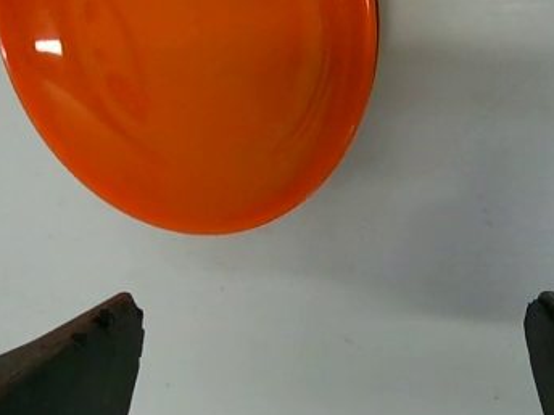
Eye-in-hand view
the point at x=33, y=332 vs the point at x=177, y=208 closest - the point at x=177, y=208
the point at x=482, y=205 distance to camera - 0.215 m
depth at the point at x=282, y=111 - 0.225 m
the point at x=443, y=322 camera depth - 0.240 m
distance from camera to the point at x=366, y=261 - 0.244 m
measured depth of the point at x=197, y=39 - 0.230 m
